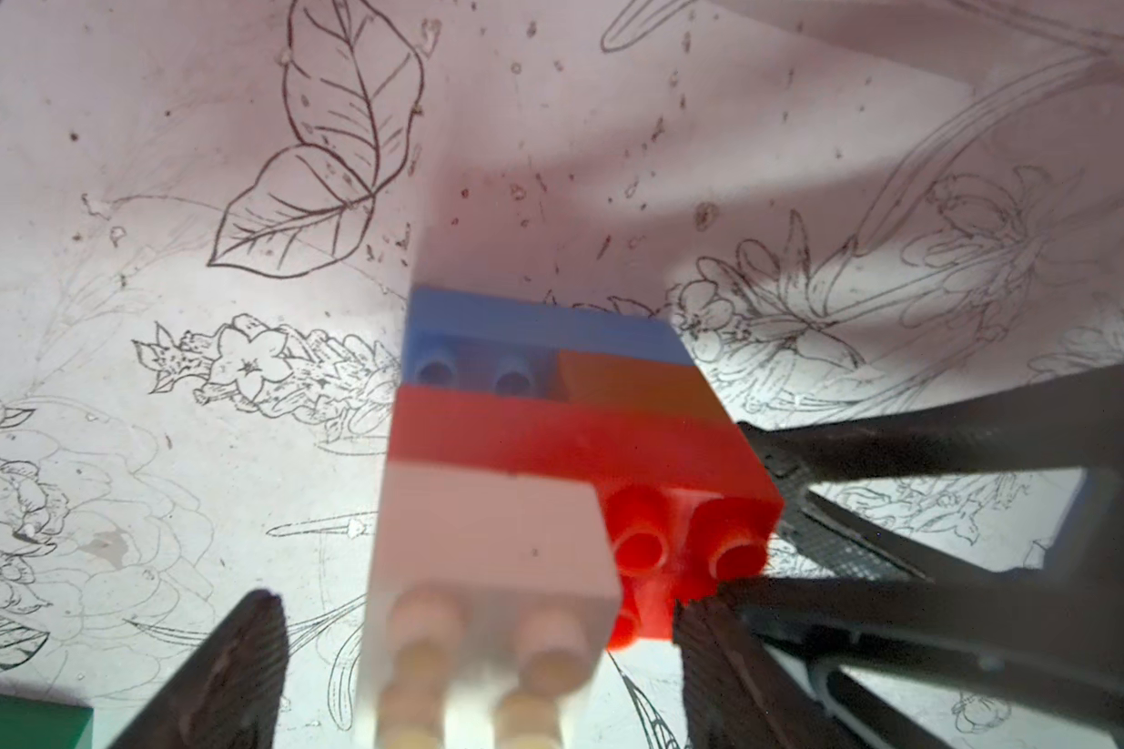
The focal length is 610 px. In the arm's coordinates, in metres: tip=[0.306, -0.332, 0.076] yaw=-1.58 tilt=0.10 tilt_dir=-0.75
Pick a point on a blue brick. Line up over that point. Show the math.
Blue brick: at (477, 340)
Spot straight below the gripper: (490, 630)
Gap right in the image: about 0.001 m
Gap up in the image: about 0.024 m
Image right, in the arm's axes = (cos(yaw), sin(yaw)) = (cos(-1.58), sin(-1.58)) = (-0.009, -1.000)
Image up, in the arm's axes = (-sin(yaw), cos(yaw)) = (1.000, -0.009)
Move = gap right * image right + gap up * image up = 0.001 * (-0.009, -1.000) + 0.024 * (1.000, -0.009) = (0.024, -0.001) m
New position = tip + move = (0.306, -0.332) + (0.024, -0.001) = (0.330, -0.333) m
Distance to move = sqrt(0.024^2 + (-0.001)^2) = 0.024 m
Lined up to begin with (within 0.02 m)? 0.024 >= 0.02, so no
